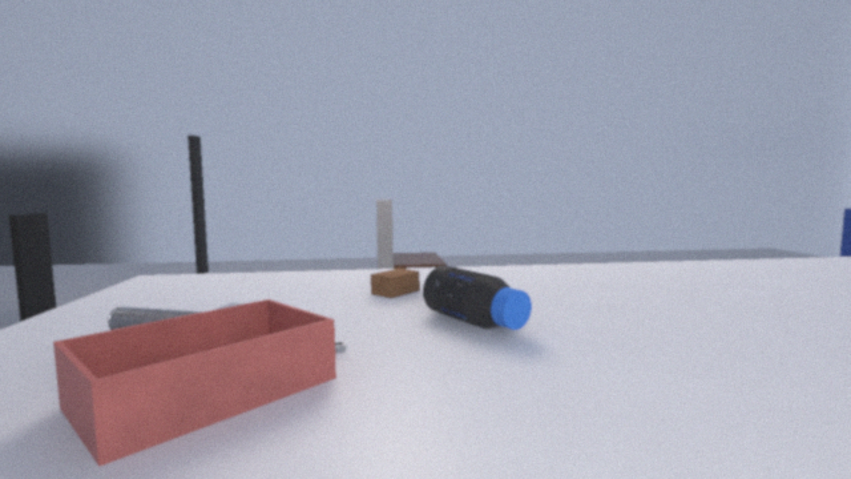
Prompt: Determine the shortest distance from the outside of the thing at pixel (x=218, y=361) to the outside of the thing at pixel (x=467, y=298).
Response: 121 millimetres

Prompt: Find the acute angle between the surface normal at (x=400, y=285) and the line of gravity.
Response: 90°

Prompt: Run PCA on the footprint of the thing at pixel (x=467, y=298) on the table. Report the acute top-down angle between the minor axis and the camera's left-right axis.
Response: 36°

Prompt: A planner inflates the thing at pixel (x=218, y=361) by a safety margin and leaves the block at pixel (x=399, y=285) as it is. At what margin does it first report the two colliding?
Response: 163 millimetres

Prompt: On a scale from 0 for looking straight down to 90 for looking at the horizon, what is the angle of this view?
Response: 83°

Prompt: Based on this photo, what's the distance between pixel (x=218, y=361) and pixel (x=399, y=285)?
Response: 268 millimetres

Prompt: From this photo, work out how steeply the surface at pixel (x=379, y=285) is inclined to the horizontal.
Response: 90°

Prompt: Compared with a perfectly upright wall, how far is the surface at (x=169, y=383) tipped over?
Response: 0°

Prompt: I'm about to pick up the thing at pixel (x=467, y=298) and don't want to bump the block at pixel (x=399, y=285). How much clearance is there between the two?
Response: 69 millimetres

